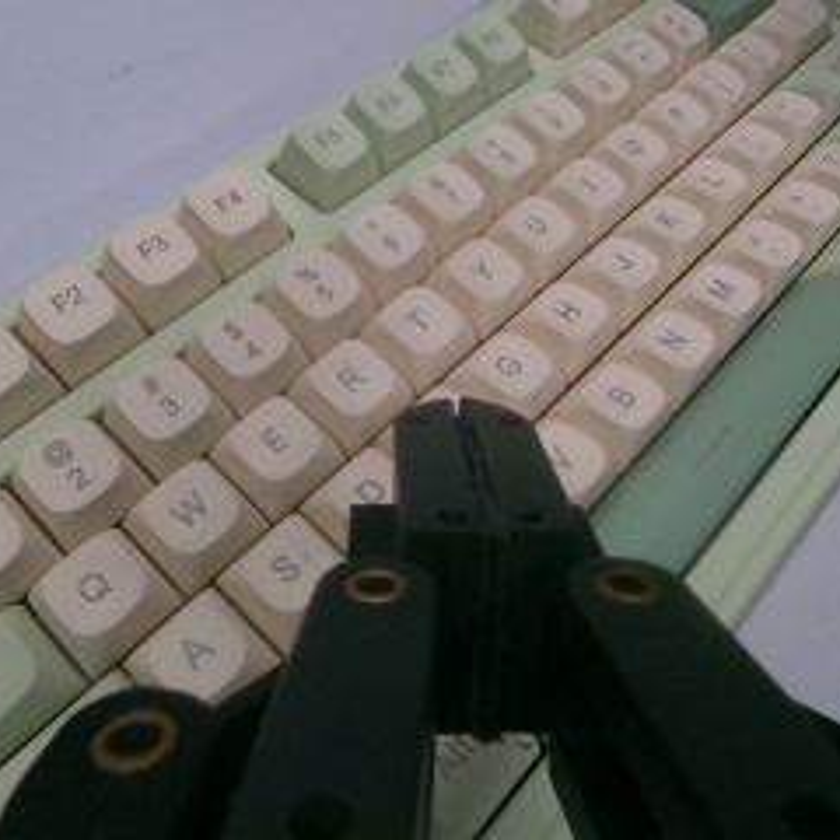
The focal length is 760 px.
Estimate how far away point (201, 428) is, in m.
0.13
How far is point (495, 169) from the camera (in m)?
0.17
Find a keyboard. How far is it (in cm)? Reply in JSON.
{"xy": [638, 222], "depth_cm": 16.8}
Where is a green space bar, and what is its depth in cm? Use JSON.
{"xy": [659, 516], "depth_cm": 13.1}
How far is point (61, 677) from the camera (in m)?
0.11
